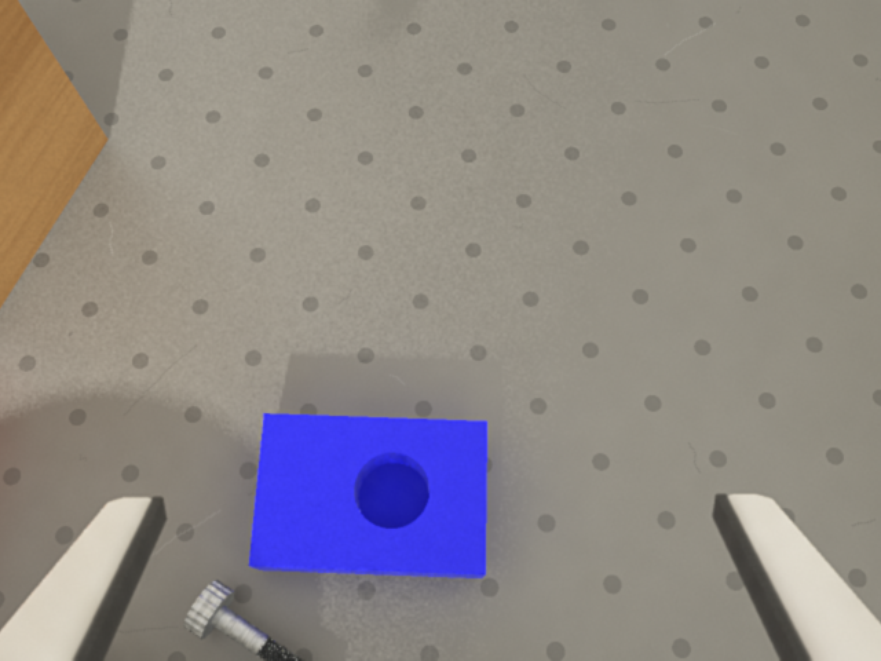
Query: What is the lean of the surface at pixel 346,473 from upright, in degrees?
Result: 90°.
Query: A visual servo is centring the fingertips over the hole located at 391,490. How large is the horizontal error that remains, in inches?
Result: 0.8 inches.
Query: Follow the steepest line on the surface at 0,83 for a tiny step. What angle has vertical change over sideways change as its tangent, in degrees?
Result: 90°.
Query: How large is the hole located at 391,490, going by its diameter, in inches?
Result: 0.8 inches.
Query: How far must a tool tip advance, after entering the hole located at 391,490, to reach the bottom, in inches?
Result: 0.6 inches.
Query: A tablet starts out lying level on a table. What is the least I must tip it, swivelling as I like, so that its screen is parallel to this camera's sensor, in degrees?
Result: 19°.
